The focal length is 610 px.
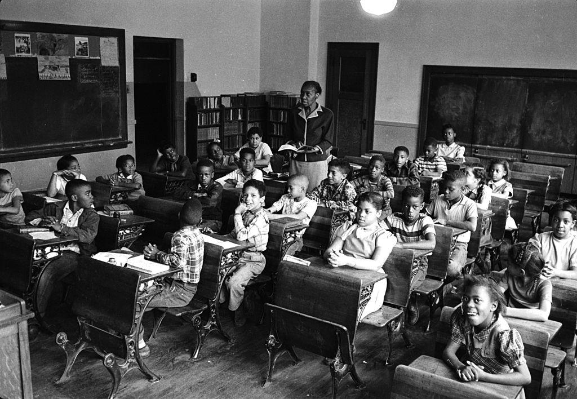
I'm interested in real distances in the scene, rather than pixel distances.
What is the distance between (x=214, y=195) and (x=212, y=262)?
186 cm

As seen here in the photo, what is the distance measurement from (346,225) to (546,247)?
1338 mm

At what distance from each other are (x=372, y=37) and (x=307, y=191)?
5.57m

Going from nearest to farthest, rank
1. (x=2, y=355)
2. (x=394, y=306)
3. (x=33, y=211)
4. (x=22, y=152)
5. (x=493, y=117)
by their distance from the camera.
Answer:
(x=2, y=355) < (x=394, y=306) < (x=33, y=211) < (x=22, y=152) < (x=493, y=117)

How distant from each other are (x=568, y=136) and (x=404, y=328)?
6.32 metres

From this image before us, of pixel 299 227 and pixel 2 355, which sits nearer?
pixel 2 355

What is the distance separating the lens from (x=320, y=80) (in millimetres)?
11234

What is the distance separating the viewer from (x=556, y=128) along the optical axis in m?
9.15

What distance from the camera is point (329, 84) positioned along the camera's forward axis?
1119 cm

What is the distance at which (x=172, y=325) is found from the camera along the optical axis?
14.7 feet

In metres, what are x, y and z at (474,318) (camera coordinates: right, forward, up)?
(0.82, 2.69, -0.52)

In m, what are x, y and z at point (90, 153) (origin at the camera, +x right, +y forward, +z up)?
(-2.85, 8.74, 0.66)

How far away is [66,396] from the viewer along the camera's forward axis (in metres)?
3.46

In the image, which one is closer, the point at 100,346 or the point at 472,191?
the point at 100,346

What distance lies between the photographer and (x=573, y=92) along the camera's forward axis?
29.5 ft

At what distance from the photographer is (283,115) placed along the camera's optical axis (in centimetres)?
1125

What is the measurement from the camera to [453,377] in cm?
272

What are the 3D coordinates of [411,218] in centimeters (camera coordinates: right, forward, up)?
(90, 444, -14)

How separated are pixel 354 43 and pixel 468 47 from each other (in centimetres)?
205

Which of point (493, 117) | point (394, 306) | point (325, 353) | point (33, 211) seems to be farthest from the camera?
point (493, 117)

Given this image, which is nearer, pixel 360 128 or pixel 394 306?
pixel 394 306

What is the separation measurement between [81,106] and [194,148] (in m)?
2.26

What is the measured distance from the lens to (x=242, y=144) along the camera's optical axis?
11203 mm
